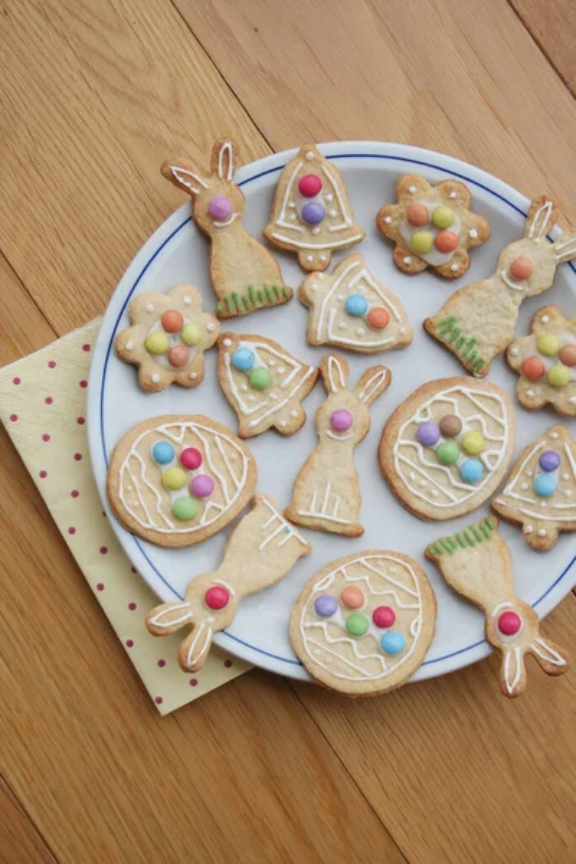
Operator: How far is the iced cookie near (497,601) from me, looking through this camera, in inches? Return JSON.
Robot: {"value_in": 25.6}
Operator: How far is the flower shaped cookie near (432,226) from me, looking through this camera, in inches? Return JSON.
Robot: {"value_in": 25.8}
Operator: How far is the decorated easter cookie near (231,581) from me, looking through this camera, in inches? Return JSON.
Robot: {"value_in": 25.4}
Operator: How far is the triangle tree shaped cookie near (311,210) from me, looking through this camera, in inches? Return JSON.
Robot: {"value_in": 25.3}
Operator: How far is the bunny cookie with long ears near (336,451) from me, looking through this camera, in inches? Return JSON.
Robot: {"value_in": 25.8}
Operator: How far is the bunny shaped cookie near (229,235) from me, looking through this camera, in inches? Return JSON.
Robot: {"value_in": 25.4}
